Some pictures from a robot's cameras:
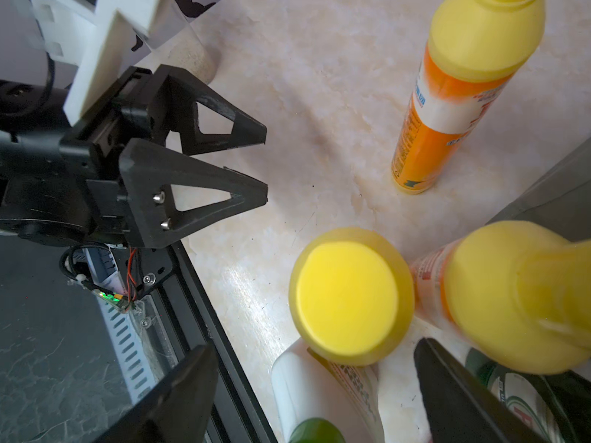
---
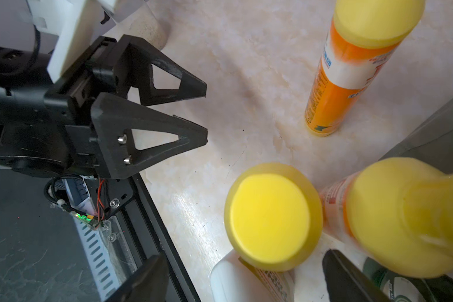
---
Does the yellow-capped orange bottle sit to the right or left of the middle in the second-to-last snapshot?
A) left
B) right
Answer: B)
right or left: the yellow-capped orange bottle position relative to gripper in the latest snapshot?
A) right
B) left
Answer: A)
